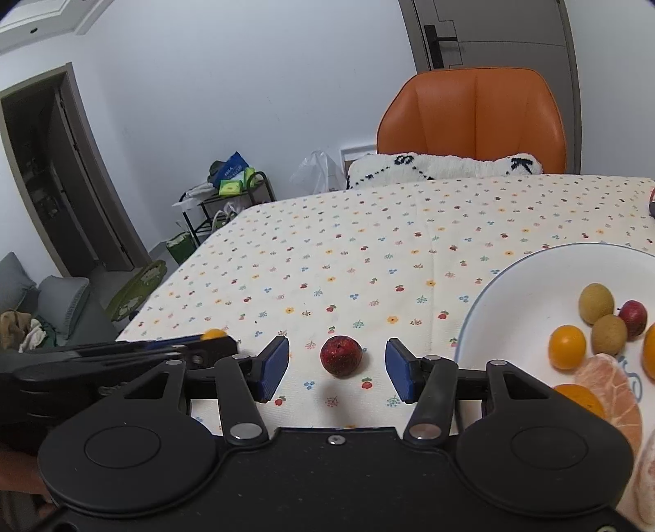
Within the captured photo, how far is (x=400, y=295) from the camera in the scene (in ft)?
0.772

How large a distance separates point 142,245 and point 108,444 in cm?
286.5

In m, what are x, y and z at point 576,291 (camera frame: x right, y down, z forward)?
(0.161, 0.014, 0.159)

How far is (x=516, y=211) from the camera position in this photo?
0.292 metres

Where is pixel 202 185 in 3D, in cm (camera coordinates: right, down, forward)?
(-86.4, -54.0, 178.1)

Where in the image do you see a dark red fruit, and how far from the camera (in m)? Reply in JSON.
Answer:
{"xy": [341, 355], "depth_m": 0.180}

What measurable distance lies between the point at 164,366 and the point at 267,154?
73.85 inches

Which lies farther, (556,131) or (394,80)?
(394,80)

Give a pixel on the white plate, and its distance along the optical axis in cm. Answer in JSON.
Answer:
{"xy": [516, 294], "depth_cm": 16.2}

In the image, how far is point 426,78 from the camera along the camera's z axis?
656mm

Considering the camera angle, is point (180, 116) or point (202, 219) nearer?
point (180, 116)

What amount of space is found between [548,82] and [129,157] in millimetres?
2965

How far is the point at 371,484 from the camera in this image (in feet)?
0.141

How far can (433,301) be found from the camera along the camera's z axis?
0.719 ft

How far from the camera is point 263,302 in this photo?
0.274 metres

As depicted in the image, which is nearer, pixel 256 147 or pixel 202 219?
pixel 256 147

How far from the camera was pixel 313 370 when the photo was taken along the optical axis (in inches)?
7.72

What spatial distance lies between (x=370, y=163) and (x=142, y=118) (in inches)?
81.06

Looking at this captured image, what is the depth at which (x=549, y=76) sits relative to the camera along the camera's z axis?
1035 millimetres
